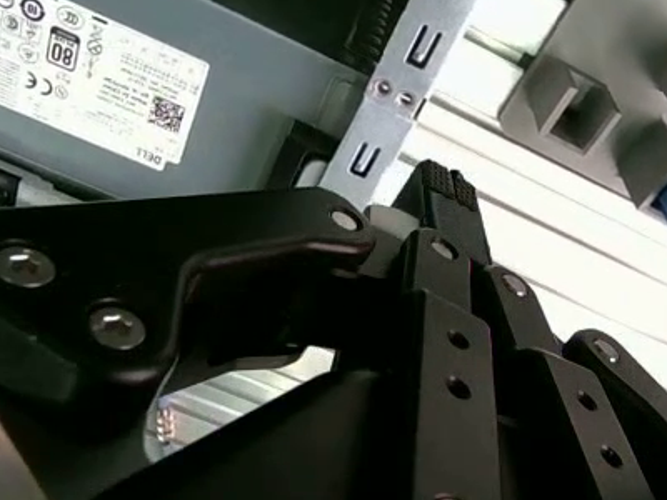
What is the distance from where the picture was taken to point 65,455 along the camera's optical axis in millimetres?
71

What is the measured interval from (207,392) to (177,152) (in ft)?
1.044

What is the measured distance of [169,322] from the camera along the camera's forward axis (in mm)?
79

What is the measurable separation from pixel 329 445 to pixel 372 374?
1.7 centimetres

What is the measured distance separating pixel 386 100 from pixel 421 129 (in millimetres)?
192

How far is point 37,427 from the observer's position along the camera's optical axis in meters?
0.073

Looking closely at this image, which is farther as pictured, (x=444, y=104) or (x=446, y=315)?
(x=444, y=104)

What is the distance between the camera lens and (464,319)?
10.0 cm

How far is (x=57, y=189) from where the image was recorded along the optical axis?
0.227 meters

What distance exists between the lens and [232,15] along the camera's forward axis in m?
0.192

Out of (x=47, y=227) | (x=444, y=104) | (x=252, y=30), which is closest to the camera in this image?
(x=47, y=227)

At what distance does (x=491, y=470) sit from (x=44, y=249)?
0.190 ft

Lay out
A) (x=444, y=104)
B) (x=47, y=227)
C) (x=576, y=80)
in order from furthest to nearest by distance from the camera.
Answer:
(x=444, y=104), (x=576, y=80), (x=47, y=227)

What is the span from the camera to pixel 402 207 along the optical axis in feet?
0.515

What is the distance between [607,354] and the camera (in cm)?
11.8

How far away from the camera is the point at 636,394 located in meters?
0.106

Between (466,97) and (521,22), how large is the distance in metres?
0.048

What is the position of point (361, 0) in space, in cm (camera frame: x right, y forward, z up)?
(1.1, 25.4, 9.6)

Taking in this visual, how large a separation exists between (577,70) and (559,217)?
94 mm

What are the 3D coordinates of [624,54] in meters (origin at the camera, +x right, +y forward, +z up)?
(0.150, 0.326, 0.101)

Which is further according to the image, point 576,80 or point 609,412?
point 576,80

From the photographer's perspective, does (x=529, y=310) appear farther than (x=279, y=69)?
No

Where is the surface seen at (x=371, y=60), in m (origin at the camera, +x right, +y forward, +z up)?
(0.012, 0.207, 0.060)
